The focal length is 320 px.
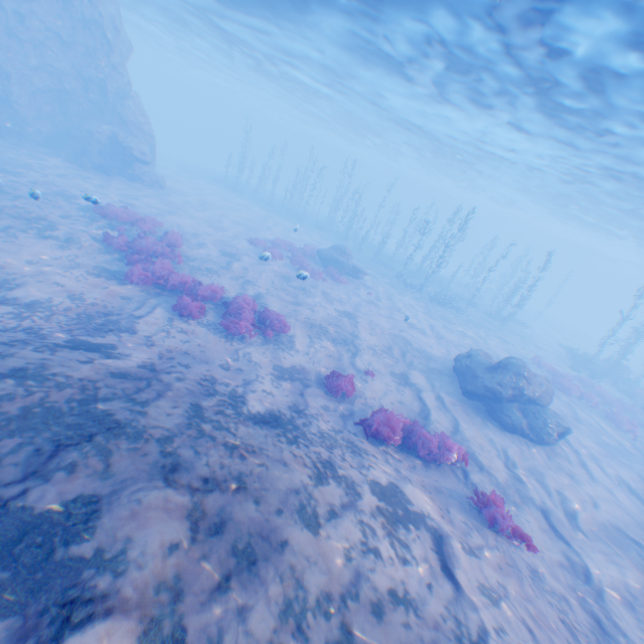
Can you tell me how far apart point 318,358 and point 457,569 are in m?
7.75

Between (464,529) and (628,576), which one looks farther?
(628,576)

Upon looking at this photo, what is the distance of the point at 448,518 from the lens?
6734mm

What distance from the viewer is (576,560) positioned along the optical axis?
767 centimetres

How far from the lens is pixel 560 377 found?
66.8 ft

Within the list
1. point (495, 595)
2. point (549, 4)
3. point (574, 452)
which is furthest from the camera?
point (574, 452)

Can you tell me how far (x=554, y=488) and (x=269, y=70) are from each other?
39926 millimetres

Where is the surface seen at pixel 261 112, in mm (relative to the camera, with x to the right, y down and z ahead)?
(-14144, -48745, 74812)

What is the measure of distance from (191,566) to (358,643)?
207 cm

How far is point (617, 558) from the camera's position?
818cm

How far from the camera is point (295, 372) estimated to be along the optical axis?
10.8 metres

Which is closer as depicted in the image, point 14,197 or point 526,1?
point 526,1

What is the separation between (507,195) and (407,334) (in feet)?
122

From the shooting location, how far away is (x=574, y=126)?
16.4 metres

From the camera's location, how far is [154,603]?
9.91 ft

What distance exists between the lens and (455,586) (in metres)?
4.87

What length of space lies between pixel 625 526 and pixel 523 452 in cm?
312

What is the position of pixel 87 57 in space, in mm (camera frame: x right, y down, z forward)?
(-16464, -18508, 22562)

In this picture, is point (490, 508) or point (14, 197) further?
point (14, 197)

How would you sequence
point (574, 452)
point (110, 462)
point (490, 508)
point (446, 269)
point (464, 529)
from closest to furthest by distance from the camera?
point (110, 462)
point (464, 529)
point (490, 508)
point (574, 452)
point (446, 269)

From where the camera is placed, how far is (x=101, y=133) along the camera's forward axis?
22578mm

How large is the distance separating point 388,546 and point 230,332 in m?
8.35

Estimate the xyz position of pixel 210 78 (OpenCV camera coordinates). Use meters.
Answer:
(-19.48, -42.57, 56.41)
